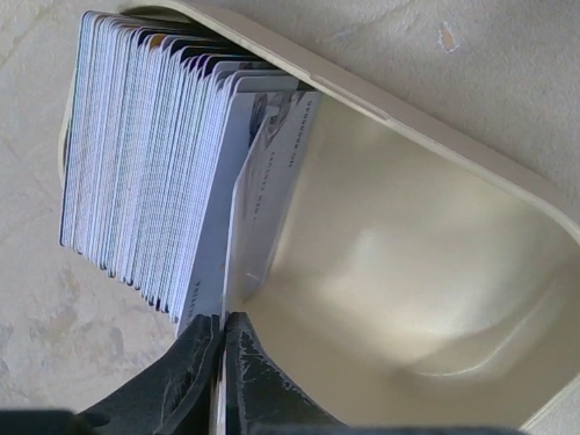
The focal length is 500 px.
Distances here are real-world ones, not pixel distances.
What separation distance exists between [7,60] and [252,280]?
16.9 centimetres

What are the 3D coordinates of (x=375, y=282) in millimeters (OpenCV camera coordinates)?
(33, 26, 201)

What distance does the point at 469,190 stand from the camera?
0.583 feet

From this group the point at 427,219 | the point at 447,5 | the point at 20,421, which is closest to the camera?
the point at 20,421

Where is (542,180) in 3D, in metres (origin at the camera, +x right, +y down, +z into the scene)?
(0.079, -0.012, 0.165)

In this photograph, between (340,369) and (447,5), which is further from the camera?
(340,369)

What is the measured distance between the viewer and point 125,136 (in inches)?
6.28

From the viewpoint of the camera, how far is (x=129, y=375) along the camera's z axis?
277mm

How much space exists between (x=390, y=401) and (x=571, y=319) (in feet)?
0.235

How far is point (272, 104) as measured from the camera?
6.13 inches

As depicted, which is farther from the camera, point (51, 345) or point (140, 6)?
point (51, 345)

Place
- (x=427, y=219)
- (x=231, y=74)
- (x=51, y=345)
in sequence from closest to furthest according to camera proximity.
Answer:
1. (x=231, y=74)
2. (x=427, y=219)
3. (x=51, y=345)

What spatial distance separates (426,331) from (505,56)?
0.335 ft

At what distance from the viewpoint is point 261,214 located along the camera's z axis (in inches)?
7.25

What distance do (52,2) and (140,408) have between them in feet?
0.701

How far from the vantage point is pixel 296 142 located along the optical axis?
0.181 m

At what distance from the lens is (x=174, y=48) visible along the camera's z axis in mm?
147

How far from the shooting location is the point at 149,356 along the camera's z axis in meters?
0.266

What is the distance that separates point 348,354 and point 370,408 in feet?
0.076

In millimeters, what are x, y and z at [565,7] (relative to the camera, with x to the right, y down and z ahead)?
(80, -61, 154)

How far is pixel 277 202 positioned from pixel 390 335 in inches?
2.81

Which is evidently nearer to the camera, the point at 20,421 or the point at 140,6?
the point at 20,421

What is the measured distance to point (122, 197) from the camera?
0.167 metres
